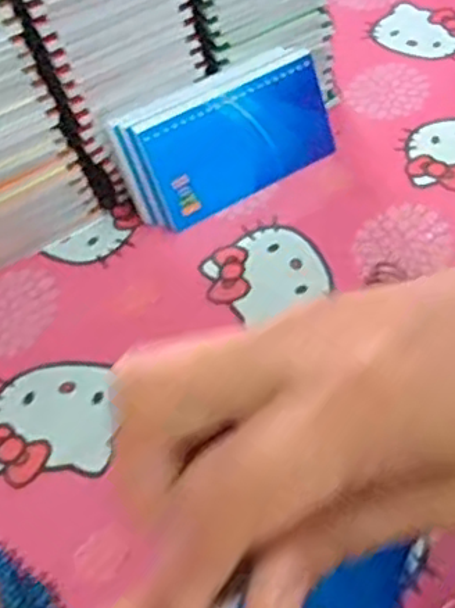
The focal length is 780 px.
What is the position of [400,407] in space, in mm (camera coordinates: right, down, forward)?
(36, 21, 164)

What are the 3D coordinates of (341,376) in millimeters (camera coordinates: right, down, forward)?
(24, 15, 165)

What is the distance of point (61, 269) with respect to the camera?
1.756 ft

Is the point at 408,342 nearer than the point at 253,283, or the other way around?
the point at 408,342

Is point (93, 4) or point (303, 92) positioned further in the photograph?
point (303, 92)

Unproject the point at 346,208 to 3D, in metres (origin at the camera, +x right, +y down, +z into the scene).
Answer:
(0.080, -0.064, 0.523)

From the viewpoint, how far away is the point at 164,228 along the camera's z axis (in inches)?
21.18

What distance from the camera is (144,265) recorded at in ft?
1.724

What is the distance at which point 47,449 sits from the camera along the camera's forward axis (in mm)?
466

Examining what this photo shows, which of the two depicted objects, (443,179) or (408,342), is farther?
(443,179)

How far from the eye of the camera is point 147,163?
0.502 metres

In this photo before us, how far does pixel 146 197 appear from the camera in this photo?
52.3cm

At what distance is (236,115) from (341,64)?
0.487 ft

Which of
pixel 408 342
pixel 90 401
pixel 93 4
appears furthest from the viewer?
pixel 90 401

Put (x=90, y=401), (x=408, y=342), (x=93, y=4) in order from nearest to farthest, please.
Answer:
(x=408, y=342) < (x=93, y=4) < (x=90, y=401)

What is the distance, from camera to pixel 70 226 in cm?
54.9

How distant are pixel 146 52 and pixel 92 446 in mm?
232

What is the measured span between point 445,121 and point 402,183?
0.070m

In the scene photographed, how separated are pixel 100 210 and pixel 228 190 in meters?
0.090

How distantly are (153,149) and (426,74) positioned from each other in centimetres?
23.8

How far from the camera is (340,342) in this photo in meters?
0.171

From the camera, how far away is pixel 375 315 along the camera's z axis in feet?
0.578

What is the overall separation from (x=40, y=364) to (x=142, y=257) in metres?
0.090
